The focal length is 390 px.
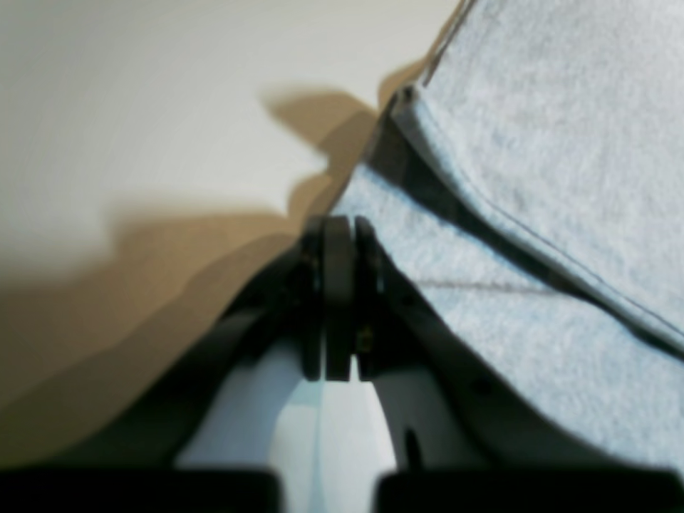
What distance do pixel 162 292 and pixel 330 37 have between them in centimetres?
12.2

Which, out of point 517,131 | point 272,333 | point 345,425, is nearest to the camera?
point 272,333

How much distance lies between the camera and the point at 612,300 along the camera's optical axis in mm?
163

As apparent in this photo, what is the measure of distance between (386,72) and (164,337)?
13.6 centimetres

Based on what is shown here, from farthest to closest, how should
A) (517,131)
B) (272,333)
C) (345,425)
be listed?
(517,131), (345,425), (272,333)

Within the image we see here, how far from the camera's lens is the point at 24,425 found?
10.0 centimetres

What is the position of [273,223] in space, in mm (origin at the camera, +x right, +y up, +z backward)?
(-24, 11, -135)

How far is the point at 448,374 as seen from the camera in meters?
0.066

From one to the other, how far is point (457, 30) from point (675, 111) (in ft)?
0.488

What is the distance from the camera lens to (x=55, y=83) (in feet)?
0.412

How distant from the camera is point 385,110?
16.0 cm

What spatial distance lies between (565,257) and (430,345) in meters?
0.118

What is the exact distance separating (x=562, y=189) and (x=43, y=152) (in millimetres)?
203

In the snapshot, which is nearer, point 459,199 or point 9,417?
point 9,417

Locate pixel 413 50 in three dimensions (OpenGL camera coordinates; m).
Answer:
(0.032, 0.092, -0.174)

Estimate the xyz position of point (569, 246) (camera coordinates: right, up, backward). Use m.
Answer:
(0.097, 0.004, -0.166)

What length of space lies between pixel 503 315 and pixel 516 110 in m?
0.100

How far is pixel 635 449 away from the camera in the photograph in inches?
5.94

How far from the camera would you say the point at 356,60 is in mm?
163

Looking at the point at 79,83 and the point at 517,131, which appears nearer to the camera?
the point at 79,83

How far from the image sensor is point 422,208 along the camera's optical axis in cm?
15.0

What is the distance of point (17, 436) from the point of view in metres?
0.099

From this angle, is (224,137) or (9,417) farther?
(224,137)
